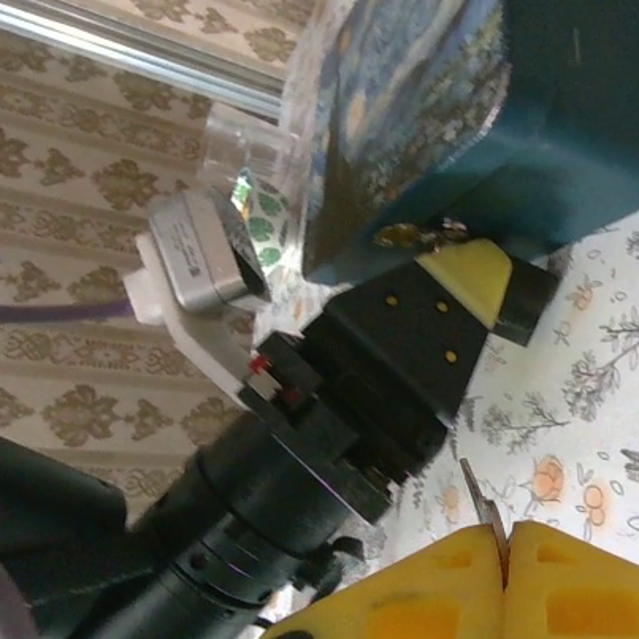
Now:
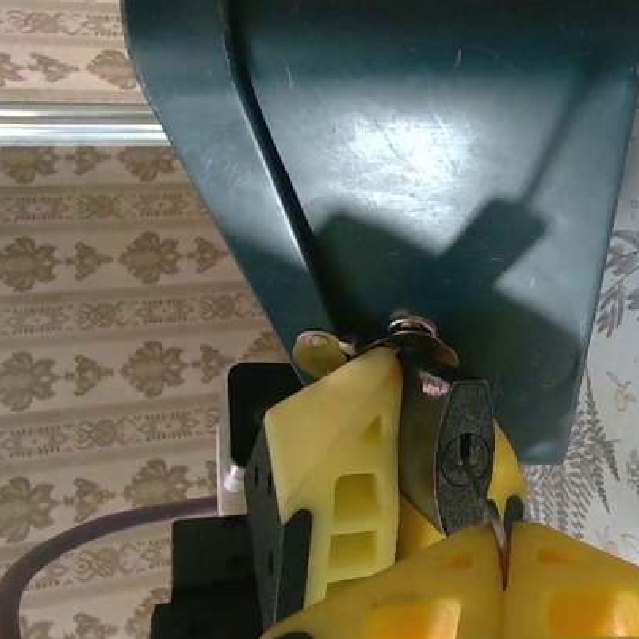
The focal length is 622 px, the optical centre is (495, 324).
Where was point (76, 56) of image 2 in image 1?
out of view
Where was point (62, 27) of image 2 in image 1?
out of view
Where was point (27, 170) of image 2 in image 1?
out of view
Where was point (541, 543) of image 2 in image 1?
on the gripper
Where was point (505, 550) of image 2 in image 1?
on the gripper
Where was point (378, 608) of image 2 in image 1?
on the gripper
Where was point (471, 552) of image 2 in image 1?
on the gripper
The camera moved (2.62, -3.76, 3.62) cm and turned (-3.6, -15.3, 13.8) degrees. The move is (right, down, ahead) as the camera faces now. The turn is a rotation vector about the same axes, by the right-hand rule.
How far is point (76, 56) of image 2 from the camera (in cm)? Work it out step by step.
Match in image 1: out of view, so can't triangulate
Depth by eye ≈ 64.2 cm
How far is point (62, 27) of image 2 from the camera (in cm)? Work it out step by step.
Match in image 1: out of view, so can't triangulate
Depth by eye ≈ 60.2 cm
